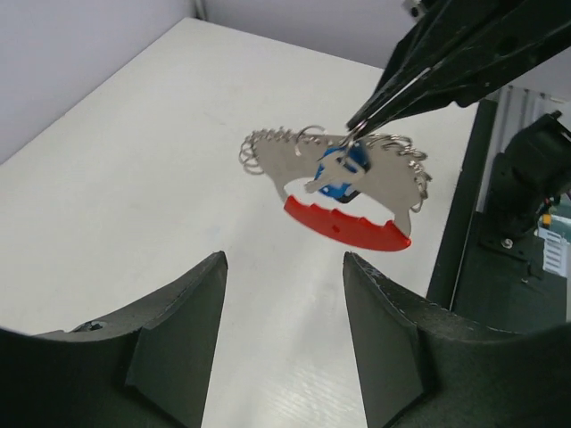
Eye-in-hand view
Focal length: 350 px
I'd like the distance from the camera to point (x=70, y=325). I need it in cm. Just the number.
43.1
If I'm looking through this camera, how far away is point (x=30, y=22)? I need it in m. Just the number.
0.535
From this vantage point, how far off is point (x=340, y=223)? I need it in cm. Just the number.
24.9
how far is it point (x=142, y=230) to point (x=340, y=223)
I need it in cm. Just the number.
35.8
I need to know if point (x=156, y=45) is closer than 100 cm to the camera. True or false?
true
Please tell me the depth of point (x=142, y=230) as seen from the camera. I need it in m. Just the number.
0.507
